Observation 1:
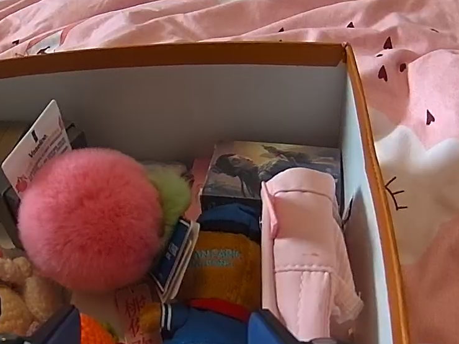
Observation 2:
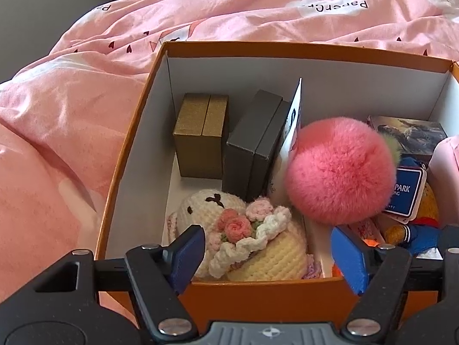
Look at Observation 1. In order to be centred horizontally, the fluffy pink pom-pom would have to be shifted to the right.
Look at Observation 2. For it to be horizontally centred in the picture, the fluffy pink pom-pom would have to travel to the left.
